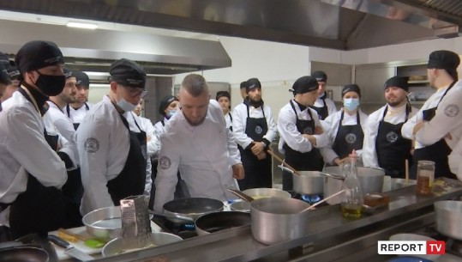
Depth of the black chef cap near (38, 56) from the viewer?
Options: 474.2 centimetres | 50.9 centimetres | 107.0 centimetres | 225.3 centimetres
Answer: 225.3 centimetres
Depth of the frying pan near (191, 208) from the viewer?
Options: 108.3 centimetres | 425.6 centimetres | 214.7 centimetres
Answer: 214.7 centimetres
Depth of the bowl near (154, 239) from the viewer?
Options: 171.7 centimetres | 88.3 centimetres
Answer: 171.7 centimetres
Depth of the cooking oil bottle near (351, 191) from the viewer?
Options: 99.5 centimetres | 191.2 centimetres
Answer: 191.2 centimetres
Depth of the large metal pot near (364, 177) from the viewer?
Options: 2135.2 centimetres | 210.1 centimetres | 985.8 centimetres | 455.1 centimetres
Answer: 210.1 centimetres
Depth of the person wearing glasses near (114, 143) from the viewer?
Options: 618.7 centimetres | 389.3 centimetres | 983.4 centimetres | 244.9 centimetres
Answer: 244.9 centimetres
